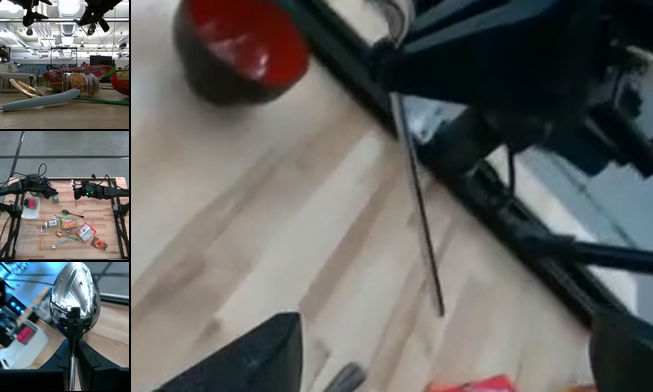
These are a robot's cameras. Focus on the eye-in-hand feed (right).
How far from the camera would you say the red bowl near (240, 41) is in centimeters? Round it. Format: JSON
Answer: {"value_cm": 54}
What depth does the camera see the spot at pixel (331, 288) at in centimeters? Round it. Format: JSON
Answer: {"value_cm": 50}
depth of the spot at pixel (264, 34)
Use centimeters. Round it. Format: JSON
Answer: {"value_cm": 55}
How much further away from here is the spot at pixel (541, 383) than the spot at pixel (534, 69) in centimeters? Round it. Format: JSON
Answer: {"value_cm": 39}
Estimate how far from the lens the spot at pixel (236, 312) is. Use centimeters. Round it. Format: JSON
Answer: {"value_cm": 43}
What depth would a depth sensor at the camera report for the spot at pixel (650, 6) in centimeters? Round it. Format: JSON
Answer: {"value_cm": 21}
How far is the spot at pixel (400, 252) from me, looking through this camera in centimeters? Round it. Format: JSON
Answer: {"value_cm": 58}
